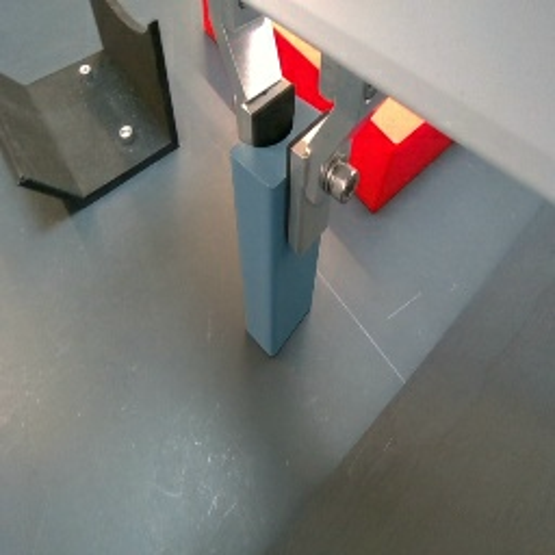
Compute the depth of the spot at pixel (386,224) in camera coordinates. I need it in centimetres. 24.6 centimetres
how far is the spot at pixel (248,369) from the spot at pixel (508,508) in real life
I need it in centimetres. 12.6 centimetres
Determine whether the spot at pixel (185,384) is positioned at a distance of less than 30 centimetres from the camera. (yes/no) Yes
The spot at pixel (172,434) — depth? I need it in centimetres. 17.9 centimetres
From where this photo was taken, how far away is the spot at pixel (248,369)? I need it in centimetres. 19.6 centimetres
What's the distance to the spot at pixel (269,352) from the camera position? I need it in centimetres. 19.6 centimetres
How far from the spot at pixel (185,384) is the spot at pixel (144,230)? I need it in centimetres. 9.1 centimetres
Which is nearest the camera out of the spot at pixel (144,230) and the spot at pixel (508,508)? The spot at pixel (508,508)
